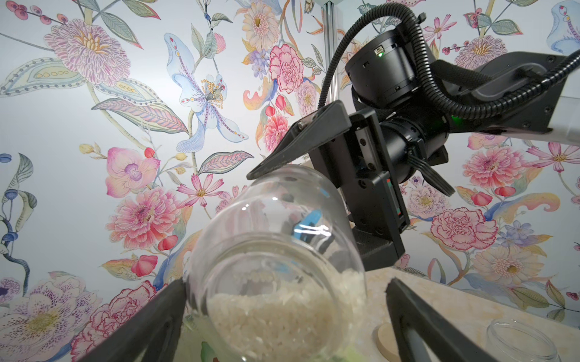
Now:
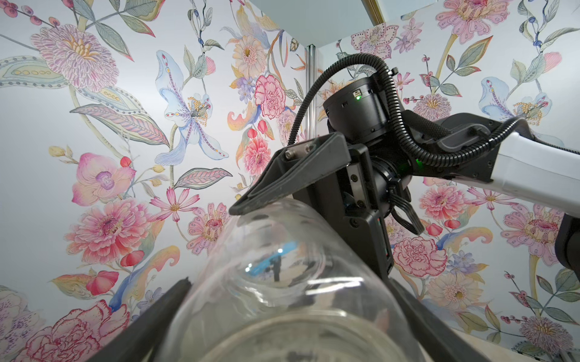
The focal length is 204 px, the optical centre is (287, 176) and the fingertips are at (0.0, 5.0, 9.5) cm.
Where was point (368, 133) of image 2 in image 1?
[392, 92]
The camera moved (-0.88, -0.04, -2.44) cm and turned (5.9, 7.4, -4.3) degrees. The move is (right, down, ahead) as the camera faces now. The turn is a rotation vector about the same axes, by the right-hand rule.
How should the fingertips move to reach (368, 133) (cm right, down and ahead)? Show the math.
Same point in image 1: (392, 92)
Lens distortion: small
With the camera's turn undone = (392, 92) rotated by (-5.9, -7.4, 4.3) degrees = (362, 126)
Parallax in y = 126 − 133 = -7 px, too small to triangulate
Depth by eye ≈ 19.3 cm
Right of the camera ≈ 7.7 cm
Down from the camera ≈ -3.8 cm
Offset = (right, down, depth) − fingertips = (7.7, -3.8, 19.3) − (0.0, 5.0, 9.5) = (7.7, -8.8, 9.8) cm
Is that point where the fingertips would close? no
